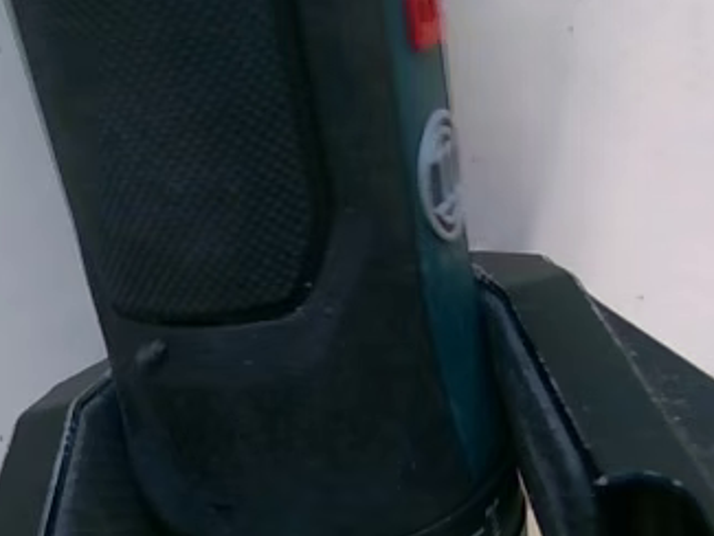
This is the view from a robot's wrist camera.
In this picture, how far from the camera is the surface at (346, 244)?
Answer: Looking through the camera, the surface at (346, 244) is about 67mm away.
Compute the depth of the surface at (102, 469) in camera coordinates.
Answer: In this image, the depth of the surface at (102, 469) is roughly 76mm.
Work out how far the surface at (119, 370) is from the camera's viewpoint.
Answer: The camera depth at the surface at (119, 370) is 76mm.
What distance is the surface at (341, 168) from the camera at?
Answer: The depth of the surface at (341, 168) is 65mm.
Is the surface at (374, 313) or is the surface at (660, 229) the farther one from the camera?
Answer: Between the surface at (660, 229) and the surface at (374, 313), the one that lies farther from the camera is the surface at (660, 229).
